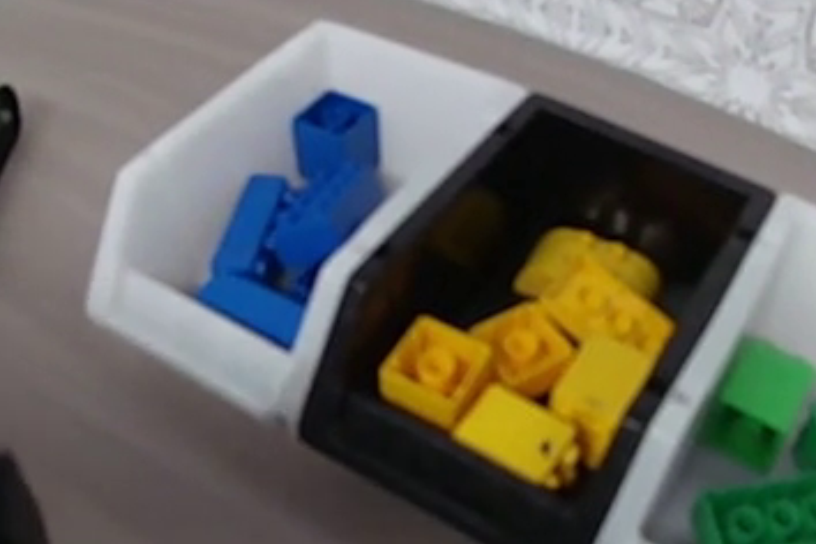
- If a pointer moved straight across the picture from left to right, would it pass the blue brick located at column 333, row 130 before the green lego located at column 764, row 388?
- Yes
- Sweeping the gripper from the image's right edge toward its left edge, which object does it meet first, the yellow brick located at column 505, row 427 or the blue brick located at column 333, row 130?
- The yellow brick
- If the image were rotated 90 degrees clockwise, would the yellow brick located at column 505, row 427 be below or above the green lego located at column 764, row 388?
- Above
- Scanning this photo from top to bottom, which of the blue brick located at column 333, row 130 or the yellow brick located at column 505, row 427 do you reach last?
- The yellow brick
